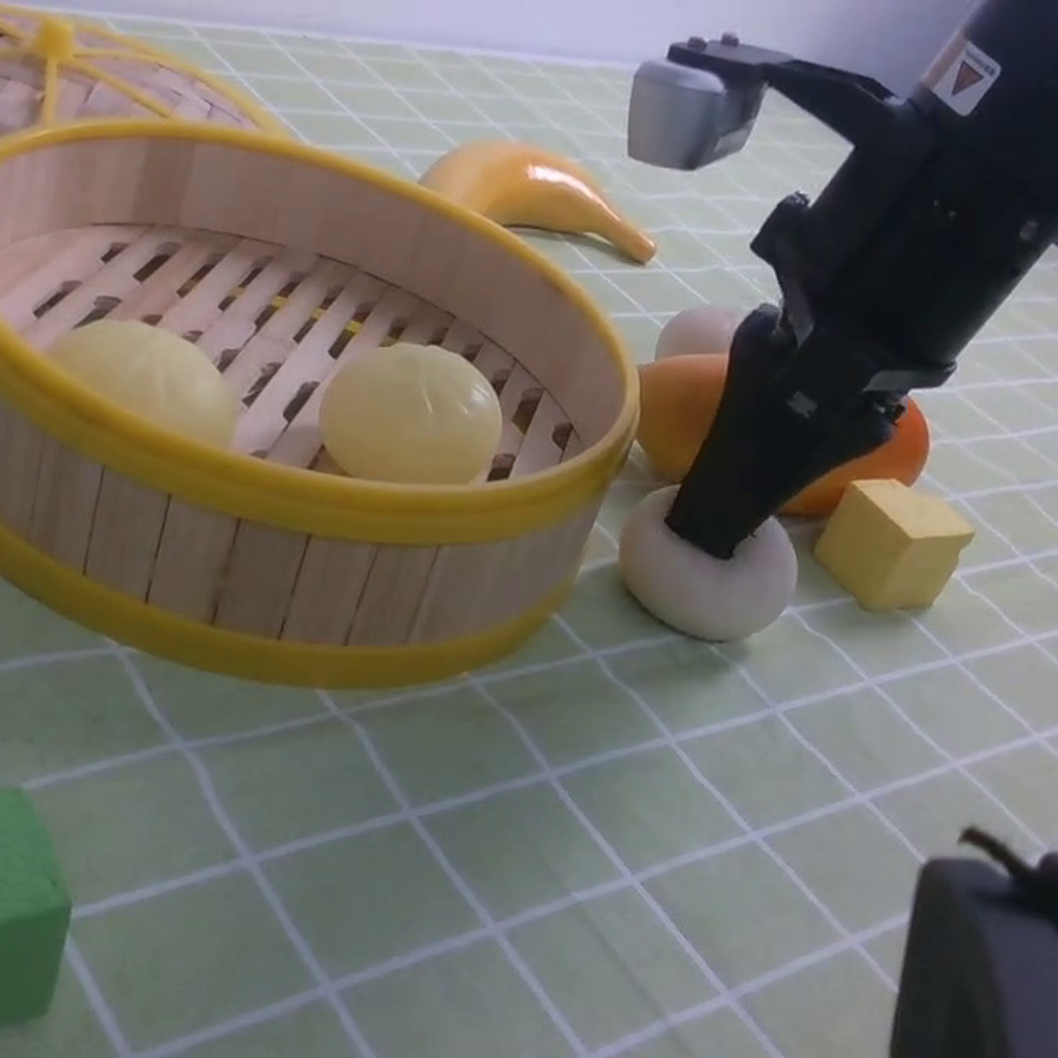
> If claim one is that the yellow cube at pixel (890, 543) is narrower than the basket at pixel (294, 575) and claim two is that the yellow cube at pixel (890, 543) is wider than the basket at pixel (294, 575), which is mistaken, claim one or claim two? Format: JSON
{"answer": "claim two"}
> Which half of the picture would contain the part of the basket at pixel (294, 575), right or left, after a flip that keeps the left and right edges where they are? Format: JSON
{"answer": "left"}
